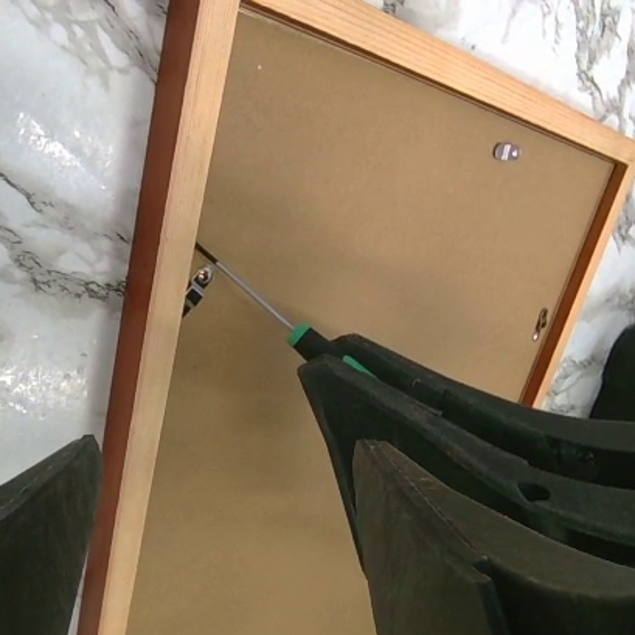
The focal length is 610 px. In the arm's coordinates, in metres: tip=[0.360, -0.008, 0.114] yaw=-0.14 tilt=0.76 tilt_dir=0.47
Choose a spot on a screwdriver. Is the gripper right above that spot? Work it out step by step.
Screwdriver: at (306, 340)
Spot straight below the gripper: (72, 335)
Offset right in the image ≈ 0.063 m
Offset up in the image ≈ 0.000 m
Image right, in the arm's axes = (cos(yaw), sin(yaw)) = (cos(-0.14), sin(-0.14)) = (0.990, -0.140)
Image up, in the arm's axes = (-sin(yaw), cos(yaw)) = (0.140, 0.990)
Move = offset right × image right + offset up × image up = 0.063 × (0.990, -0.140) + 0.000 × (0.140, 0.990) = (0.062, -0.009) m
Target = tip + move = (0.360, -0.008) + (0.062, -0.009) = (0.422, -0.017) m
Length of the move = √(0.062² + (-0.009)²) = 0.063 m
Lined up (within 0.02 m)? 0.063 ≥ 0.02, so no
